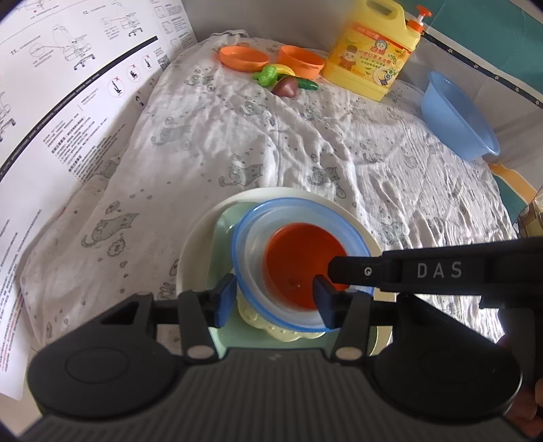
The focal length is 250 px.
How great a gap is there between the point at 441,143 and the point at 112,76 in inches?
25.93

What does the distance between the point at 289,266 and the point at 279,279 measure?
12 mm

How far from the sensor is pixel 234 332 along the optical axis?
0.562 ft

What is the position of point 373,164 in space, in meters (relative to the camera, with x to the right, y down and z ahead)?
(0.144, -0.077, 0.339)

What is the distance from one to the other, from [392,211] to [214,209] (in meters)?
0.218

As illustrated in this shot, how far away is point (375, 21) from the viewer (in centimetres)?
33.4

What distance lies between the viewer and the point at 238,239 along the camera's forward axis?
16.7 cm

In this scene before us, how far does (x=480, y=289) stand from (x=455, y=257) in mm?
16

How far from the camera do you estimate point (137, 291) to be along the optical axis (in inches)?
6.92

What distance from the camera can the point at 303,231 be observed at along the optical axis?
0.183m

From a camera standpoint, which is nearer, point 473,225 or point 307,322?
point 307,322

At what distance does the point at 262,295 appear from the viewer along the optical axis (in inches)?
6.00

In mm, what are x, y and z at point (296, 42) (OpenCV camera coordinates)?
(57, -444, 525)

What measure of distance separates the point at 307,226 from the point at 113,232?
0.558ft

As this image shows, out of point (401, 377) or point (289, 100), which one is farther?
point (289, 100)

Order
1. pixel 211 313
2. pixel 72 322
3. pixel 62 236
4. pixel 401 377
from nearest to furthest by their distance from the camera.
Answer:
pixel 401 377 < pixel 211 313 < pixel 72 322 < pixel 62 236

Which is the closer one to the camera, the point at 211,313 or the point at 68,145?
the point at 211,313

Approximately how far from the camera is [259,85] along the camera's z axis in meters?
0.371

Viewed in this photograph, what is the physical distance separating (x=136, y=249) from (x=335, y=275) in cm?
16.6

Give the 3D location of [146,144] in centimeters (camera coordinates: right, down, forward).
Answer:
(-14.5, -8.4, 25.2)

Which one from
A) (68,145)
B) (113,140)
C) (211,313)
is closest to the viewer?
(211,313)

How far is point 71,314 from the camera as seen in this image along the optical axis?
0.480 feet

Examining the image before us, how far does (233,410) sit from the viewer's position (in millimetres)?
41
